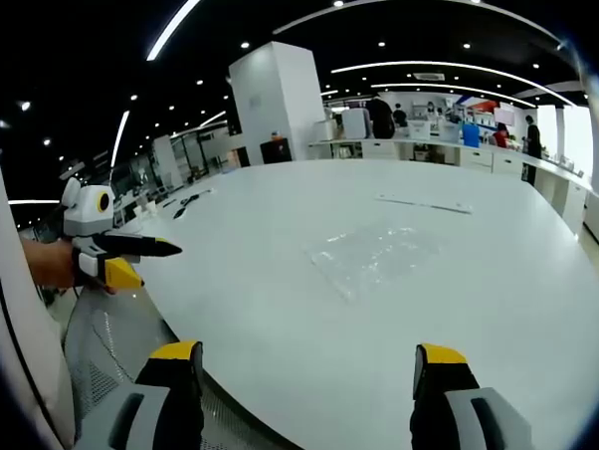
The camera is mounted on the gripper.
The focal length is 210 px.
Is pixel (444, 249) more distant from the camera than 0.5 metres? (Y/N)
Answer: N
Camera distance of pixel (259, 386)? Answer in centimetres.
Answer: Measured from the camera, pixel (259, 386) is 17.9 centimetres away.
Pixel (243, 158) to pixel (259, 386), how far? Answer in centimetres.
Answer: The distance from pixel (243, 158) to pixel (259, 386) is 377.5 centimetres.
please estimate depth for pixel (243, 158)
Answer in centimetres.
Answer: Looking through the camera, pixel (243, 158) is about 356.0 centimetres away.
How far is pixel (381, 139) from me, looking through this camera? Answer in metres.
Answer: In camera coordinates, pixel (381, 139) has a depth of 2.205 metres.
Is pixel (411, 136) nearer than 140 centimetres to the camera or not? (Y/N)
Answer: N
